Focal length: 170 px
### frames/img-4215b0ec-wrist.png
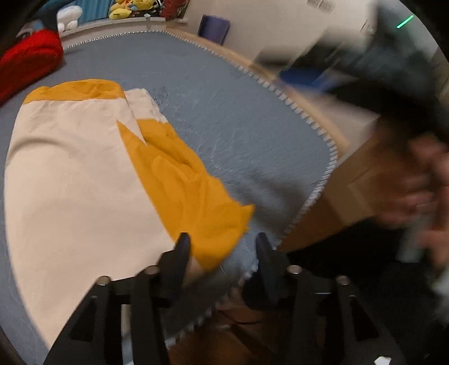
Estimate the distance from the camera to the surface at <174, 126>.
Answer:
35.8 centimeters
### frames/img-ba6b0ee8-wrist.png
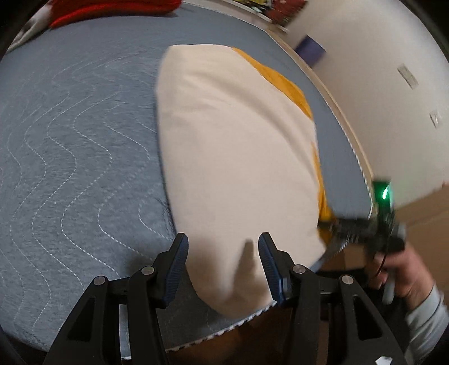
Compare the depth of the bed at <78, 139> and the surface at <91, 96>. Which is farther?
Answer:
the surface at <91, 96>
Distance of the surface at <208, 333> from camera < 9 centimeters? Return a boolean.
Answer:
false
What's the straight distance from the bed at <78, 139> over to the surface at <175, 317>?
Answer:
25.6 centimeters
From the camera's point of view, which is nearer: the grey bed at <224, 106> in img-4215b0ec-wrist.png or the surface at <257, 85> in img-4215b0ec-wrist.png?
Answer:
the grey bed at <224, 106> in img-4215b0ec-wrist.png
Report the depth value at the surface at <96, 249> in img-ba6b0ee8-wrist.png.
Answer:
14.7 centimeters
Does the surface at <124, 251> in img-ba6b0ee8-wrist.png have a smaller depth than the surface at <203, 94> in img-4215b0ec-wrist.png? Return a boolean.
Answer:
true
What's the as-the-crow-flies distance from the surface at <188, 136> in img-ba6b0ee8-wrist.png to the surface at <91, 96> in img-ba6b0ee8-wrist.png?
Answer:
20.7 centimeters
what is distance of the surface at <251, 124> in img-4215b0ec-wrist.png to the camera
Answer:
46.4 centimeters
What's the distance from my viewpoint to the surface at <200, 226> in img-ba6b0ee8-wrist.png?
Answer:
17.6 centimeters
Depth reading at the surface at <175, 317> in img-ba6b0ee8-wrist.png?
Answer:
14.8 centimeters
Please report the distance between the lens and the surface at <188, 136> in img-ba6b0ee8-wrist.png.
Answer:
18.4 centimeters
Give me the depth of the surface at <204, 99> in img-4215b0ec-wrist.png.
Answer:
45.9 centimeters
